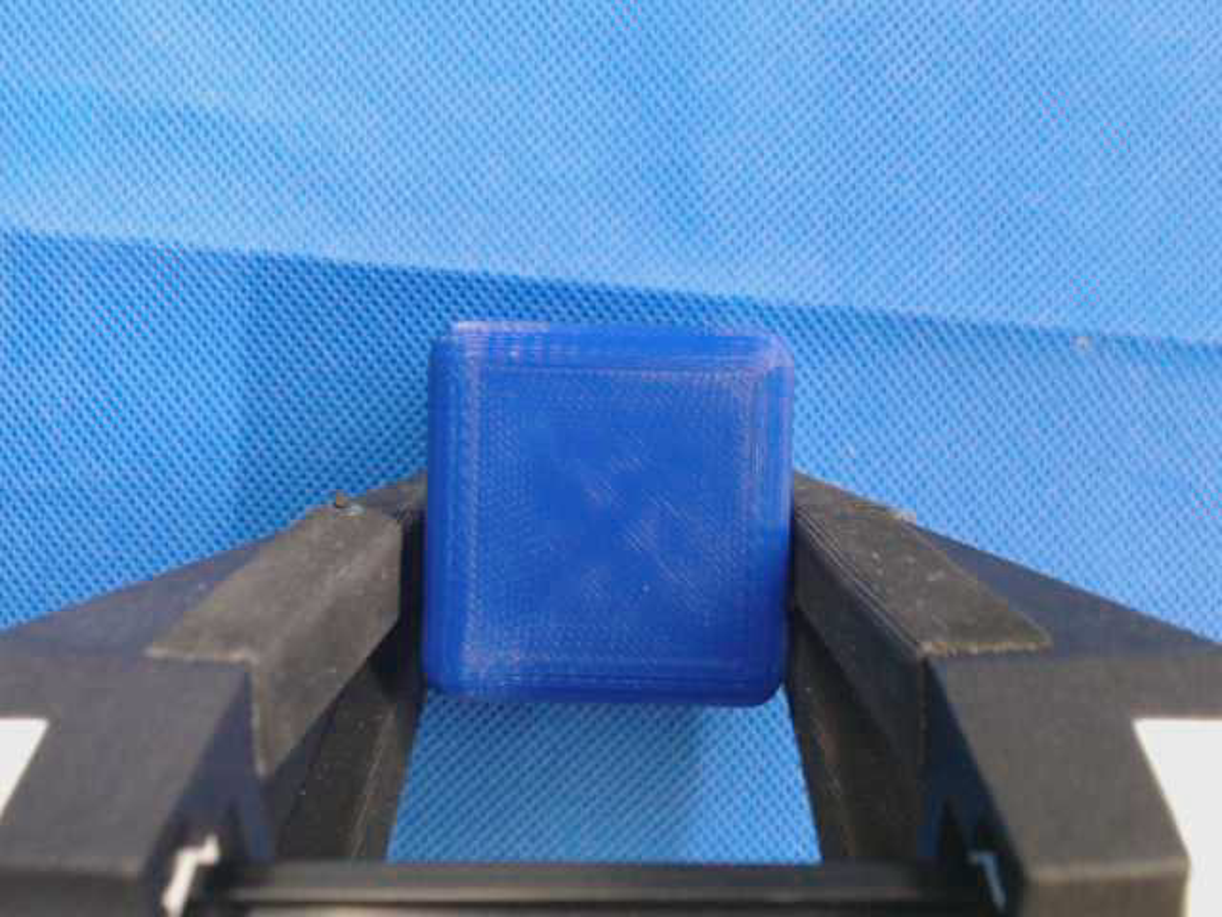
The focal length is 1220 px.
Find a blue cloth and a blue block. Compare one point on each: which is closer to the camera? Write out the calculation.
Blue cloth: pixel (961, 199), depth ≈ 17.0 cm
Blue block: pixel (613, 467), depth ≈ 13.0 cm
Comparison: 13.0 < 17.0
Closer to the camera: blue block
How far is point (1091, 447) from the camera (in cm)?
17.3
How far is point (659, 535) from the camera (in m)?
0.130
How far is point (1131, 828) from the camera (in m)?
0.078
